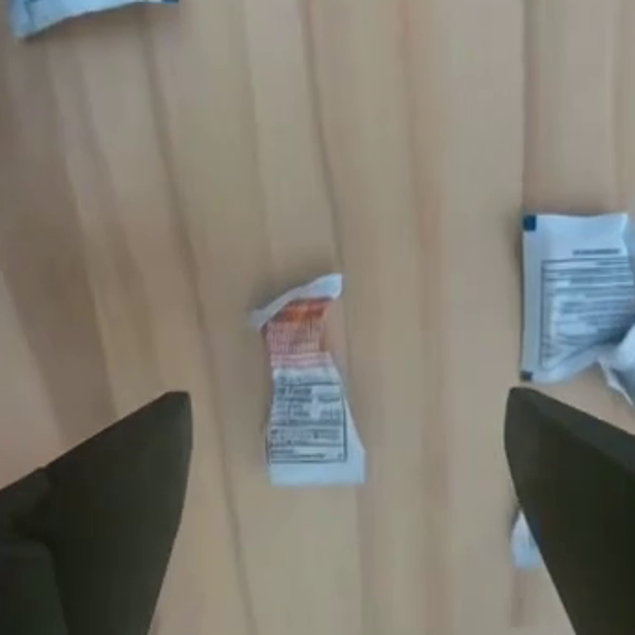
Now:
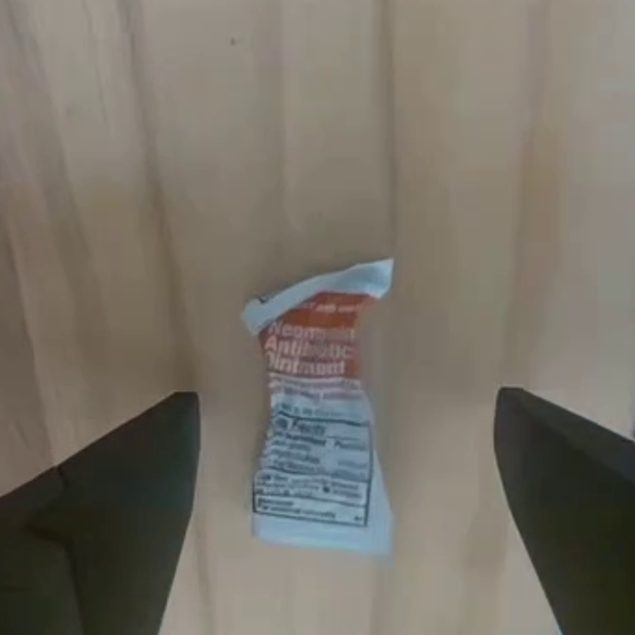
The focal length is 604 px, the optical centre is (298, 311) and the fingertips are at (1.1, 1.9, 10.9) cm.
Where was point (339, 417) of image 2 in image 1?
[319, 380]
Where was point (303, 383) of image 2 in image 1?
[293, 359]
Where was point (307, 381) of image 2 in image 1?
[295, 357]
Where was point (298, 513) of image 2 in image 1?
[298, 457]
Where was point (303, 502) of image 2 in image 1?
[301, 448]
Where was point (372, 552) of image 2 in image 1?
[353, 481]
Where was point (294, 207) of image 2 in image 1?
[275, 244]
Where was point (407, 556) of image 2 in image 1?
[378, 479]
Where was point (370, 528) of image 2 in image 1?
[349, 461]
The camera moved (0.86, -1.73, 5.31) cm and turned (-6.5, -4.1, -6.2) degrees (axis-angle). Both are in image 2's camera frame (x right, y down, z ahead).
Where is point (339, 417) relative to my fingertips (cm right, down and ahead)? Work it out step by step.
Match in image 1: (319, 380)
Lens distortion: small
Corrected for the turn = (319, 380) rotated by (6.5, 4.1, 6.2) degrees = (358, 316)
Disparity in y = 316 - 417 = -101 px
Pixels from centre = 316 - 311 = 5 px
Depth = (focal length * move down - pixels from centre * move ahead) / disparity = (604 * (-1.73) - 5 * 5.31) / (-101) = (-1044.92 - 26.55) / (-101) = -1071.47 / (-101) = 10.6 cm
Right of the camera = (x - centre x) * depth / focal length = (339 - 298) * 10.6 / 604 = 0.7 cm
Down from the camera = (y - centre y) * depth / focal length = (417 - 311) * 10.6 / 604 = 1.9 cm
Offset = (right, down, depth) - fingertips = (0.7, 1.9, 10.6) - (1.1, 1.9, 10.9) = (-0.4, 0.0, -0.3) cm
Between the fingers? yes
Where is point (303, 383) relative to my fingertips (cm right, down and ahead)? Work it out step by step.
Match in image 1: (293, 359)
Lens distortion: small
Corrected for the turn = (293, 359) rotated by (6.5, 4.1, 6.2) degrees = (335, 292)
Disparity in y = 292 - 383 = -91 px
Pixels from centre = 292 - 311 = -19 px
Depth = (focal length * move down - pixels from centre * move ahead) / disparity = (604 * (-1.73) - (-19) * 5.31) / (-91) = (-1044.92 - (-100.89)) / (-91) = -944.03 / (-91) = 10.4 cm
Right of the camera = (x - centre x) * depth / focal length = (303 - 298) * 10.4 / 604 = 0.1 cm
Down from the camera = (y - centre y) * depth / focal length = (383 - 311) * 10.4 / 604 = 1.2 cm
Offset = (right, down, depth) - fingertips = (0.1, 1.2, 10.4) - (1.1, 1.9, 10.9) = (-1.0, -0.7, -0.5) cm
Between the fingers? yes
